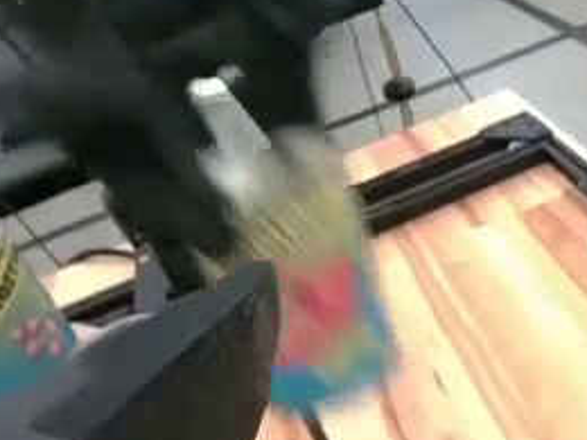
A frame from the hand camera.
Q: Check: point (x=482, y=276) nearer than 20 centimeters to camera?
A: no
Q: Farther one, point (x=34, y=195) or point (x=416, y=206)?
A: point (x=34, y=195)
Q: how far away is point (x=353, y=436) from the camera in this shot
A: 54.2 centimeters
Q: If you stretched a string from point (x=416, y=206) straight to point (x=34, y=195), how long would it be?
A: 52.5 centimeters
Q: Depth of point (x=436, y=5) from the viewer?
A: 370.9 centimeters
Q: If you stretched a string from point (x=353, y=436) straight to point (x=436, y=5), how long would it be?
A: 348.6 centimeters
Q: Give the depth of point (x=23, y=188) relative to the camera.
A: 100.1 centimeters
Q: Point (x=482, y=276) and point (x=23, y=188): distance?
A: 62.7 centimeters
